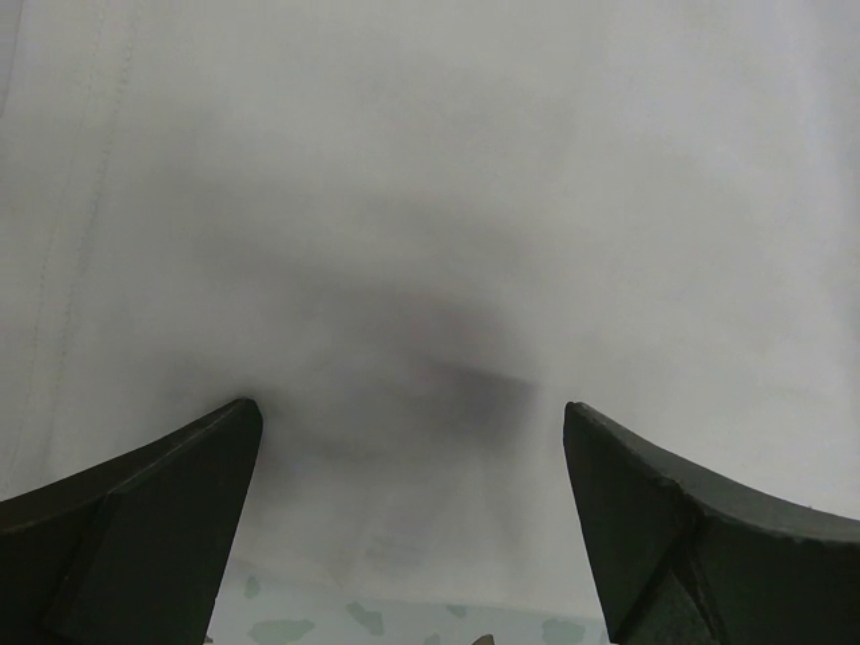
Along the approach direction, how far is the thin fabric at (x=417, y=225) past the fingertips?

Something like 3.7 cm.

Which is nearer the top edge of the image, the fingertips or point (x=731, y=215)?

Point (x=731, y=215) is closer to the top edge than the fingertips.

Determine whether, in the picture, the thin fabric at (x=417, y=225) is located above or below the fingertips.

In the picture, the thin fabric at (x=417, y=225) is above the fingertips.

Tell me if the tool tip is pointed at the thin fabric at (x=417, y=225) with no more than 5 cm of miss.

Yes

